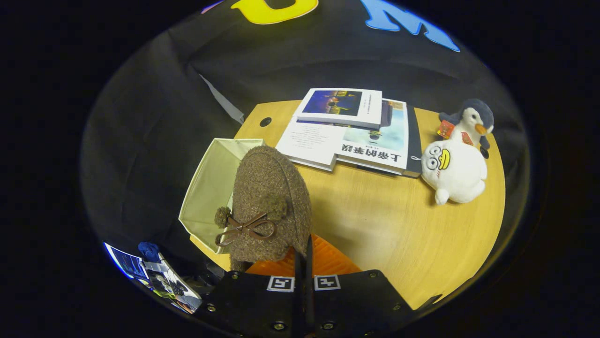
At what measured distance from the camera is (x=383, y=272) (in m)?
0.251

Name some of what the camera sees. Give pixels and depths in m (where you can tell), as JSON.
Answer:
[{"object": "cream fabric storage box", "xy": [206, 187], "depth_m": 0.368}, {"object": "brown fuzzy shoe", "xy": [269, 202], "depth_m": 0.115}, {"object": "penguin plush", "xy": [471, 120]}, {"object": "round wooden table", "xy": [384, 225], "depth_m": 0.303}, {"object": "white duck plush", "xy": [452, 172]}]

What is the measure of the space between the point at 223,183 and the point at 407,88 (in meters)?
0.717

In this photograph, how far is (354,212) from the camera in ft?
1.111

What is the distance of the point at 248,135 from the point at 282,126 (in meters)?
0.158

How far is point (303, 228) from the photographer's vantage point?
4.58 inches

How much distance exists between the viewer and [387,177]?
0.349m

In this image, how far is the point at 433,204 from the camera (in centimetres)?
27.7

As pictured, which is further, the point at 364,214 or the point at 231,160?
the point at 231,160

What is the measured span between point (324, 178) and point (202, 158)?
334mm

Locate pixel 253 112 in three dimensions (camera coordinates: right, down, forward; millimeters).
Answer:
(-250, -346, 662)

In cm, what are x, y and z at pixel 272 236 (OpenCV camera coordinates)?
(-2.4, 5.2, 10.4)

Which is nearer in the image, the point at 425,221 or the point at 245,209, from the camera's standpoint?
the point at 245,209

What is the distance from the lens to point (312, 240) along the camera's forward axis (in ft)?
0.393

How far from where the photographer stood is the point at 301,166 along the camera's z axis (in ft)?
1.425

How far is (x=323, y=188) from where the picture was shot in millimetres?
389

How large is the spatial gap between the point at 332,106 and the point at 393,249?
0.434 metres

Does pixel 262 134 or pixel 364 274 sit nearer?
pixel 364 274
